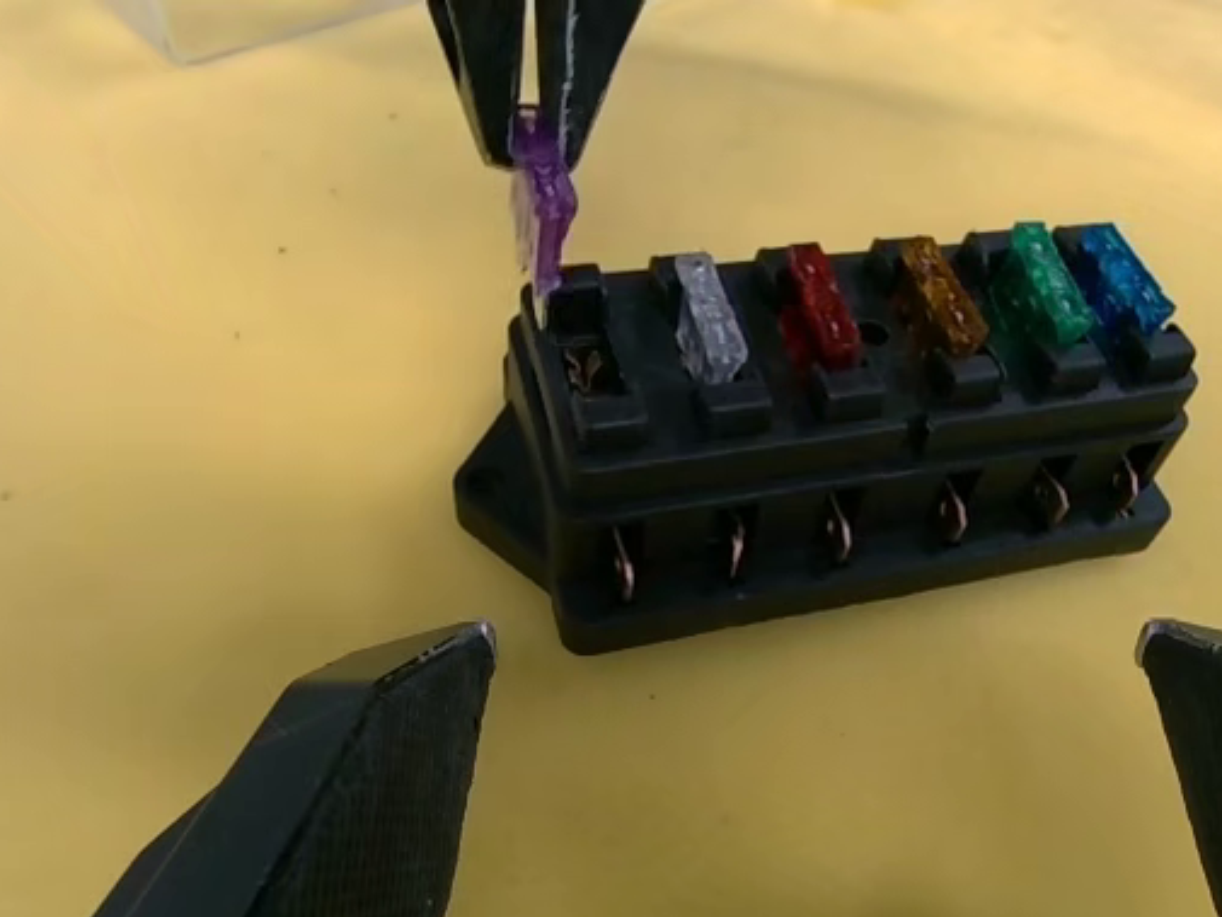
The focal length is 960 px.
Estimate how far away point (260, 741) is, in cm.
7.0
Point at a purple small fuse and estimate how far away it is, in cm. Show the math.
Position in the image: (543, 180)
Opposite edges: (544, 127), (544, 296)
Apparent size = 296 - 127 = 169 px
Actual size: about 2.0 cm
Depth = focal length * actual size / apparent size = 960 * 2.0 / 169 = 11.4 cm
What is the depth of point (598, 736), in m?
0.122
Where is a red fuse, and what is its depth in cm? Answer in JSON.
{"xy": [821, 313], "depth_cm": 12.7}
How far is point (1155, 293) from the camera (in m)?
0.135
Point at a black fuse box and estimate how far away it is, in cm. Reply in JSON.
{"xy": [676, 506], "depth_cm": 12.1}
